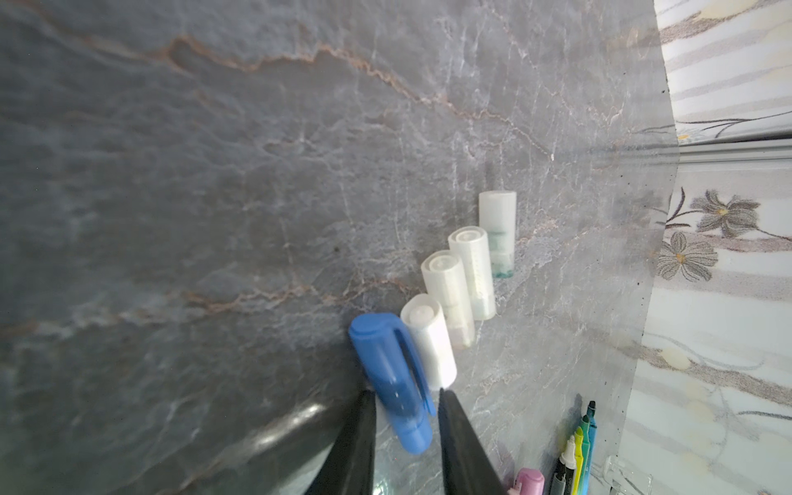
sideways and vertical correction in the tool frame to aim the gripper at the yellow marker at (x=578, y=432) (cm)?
18.2 centimeters to the right / 20.3 centimeters down
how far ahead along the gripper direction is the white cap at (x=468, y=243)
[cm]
approx. 3.3 centimeters
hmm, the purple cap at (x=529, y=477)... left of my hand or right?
right
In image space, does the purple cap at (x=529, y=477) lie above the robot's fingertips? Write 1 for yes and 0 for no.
0
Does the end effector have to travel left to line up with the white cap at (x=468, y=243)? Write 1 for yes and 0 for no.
0
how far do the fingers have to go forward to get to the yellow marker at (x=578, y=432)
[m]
approx. 0.111 meters
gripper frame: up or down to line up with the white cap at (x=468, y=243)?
up
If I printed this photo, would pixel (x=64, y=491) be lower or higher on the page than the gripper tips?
lower
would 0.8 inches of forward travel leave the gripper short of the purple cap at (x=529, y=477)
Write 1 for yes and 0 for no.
1
